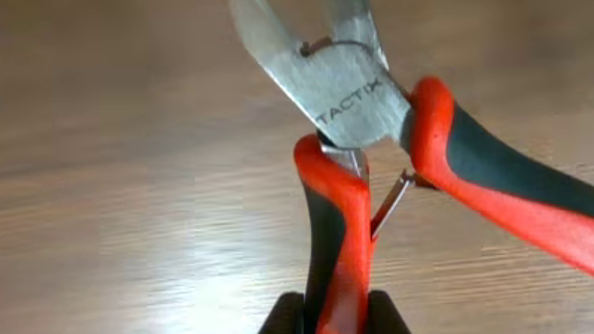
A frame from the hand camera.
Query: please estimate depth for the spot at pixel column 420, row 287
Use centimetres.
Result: 18.0
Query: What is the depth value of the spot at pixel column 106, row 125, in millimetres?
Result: 174
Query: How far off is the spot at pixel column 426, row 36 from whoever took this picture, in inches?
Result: 5.4
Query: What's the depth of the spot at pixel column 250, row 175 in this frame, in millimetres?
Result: 172
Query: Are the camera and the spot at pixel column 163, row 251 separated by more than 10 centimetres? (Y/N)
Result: Y
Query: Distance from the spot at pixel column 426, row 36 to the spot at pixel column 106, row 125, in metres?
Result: 0.113
